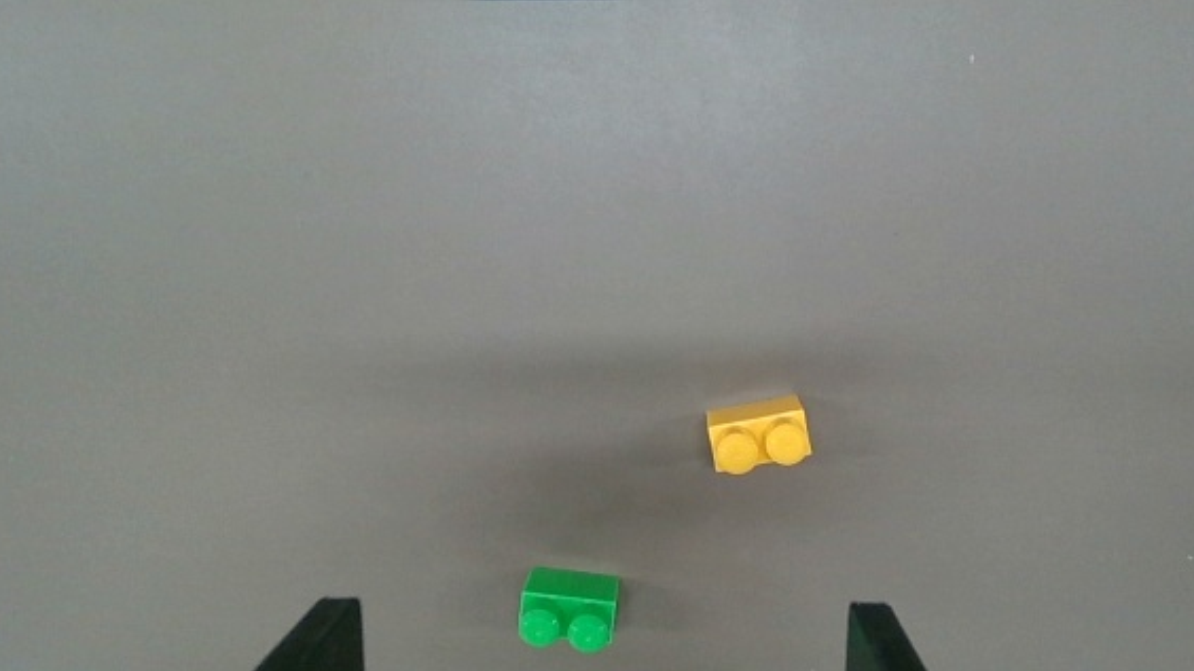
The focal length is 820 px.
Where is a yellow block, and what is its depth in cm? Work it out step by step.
Position in the image: (754, 432)
Opposite edges: (712, 445), (806, 427)
Span in pixels = √((806 - 712)² + (445 - 427)²) = 96 px
Physical span ≈ 5.8 cm
Depth = focal length · physical span / span in pixels = 820 · 5.8 / 96 = 49.5 cm
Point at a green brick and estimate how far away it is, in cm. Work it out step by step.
Position in the image: (566, 602)
Opposite edges: (522, 604), (614, 616)
Span in pixels = √((614 - 522)² + (616 - 604)²) = 93 px
Physical span ≈ 6.1 cm
Depth = focal length · physical span / span in pixels = 820 · 6.1 / 93 = 53.8 cm
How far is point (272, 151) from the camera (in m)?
0.530
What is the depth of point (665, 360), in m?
0.551
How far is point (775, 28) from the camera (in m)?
0.519
